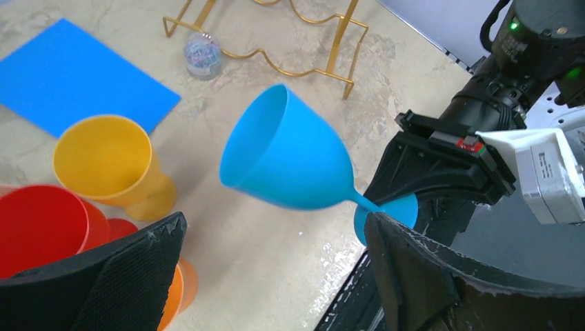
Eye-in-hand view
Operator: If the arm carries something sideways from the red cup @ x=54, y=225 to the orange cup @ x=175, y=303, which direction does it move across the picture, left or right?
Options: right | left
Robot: right
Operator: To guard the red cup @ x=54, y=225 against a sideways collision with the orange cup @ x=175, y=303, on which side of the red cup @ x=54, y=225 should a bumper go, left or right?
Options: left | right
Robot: right
